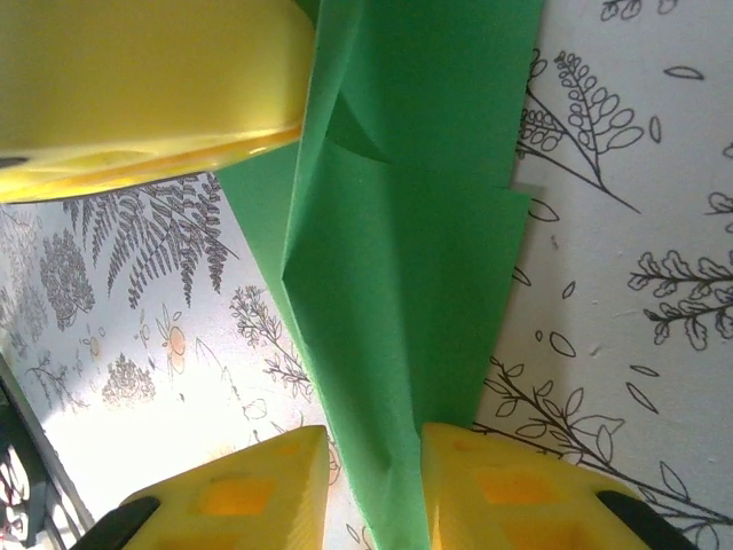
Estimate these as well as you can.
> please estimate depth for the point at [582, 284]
7 cm
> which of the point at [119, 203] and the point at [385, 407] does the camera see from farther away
The point at [119, 203]
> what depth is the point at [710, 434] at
7 cm
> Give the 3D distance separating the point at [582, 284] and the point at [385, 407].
5 cm
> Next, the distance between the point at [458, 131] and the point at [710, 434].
6 cm
